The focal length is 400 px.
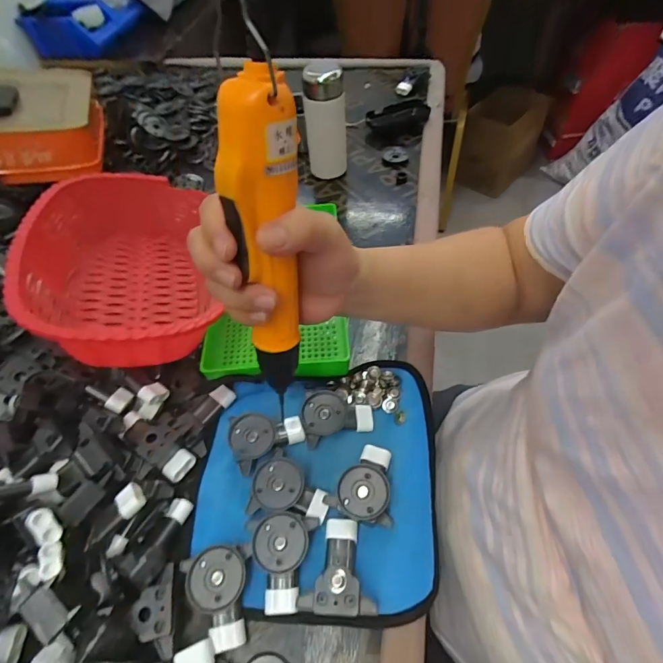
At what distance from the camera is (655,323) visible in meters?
0.21

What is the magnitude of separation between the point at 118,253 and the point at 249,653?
436mm

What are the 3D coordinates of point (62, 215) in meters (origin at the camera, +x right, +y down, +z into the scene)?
(-0.300, -0.130, 0.449)

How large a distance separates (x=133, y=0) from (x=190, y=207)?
33.48 inches

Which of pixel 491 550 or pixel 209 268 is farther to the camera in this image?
pixel 491 550

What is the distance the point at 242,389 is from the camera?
403mm

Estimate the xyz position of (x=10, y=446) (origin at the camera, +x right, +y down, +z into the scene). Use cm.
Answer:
(-27.3, 9.8, 34.1)

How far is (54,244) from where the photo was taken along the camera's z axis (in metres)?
0.43

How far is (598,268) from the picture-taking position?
250 millimetres

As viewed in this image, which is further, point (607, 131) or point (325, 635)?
point (607, 131)

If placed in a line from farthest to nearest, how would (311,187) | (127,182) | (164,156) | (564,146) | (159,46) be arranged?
(564,146) > (159,46) > (164,156) > (311,187) > (127,182)

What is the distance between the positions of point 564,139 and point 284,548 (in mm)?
2186

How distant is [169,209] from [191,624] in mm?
450

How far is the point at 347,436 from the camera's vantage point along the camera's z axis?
1.219 feet

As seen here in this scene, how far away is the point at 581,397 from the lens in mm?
242

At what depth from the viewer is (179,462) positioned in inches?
13.97

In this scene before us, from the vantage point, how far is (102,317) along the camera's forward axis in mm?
414

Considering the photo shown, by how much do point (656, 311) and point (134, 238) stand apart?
1.748 ft

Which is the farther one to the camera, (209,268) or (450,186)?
(450,186)

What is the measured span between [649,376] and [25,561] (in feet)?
1.43

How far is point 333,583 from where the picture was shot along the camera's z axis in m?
0.29

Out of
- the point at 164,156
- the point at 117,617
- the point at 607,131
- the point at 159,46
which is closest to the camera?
the point at 117,617

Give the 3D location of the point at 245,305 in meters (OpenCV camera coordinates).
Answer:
(-0.050, -0.015, 0.235)
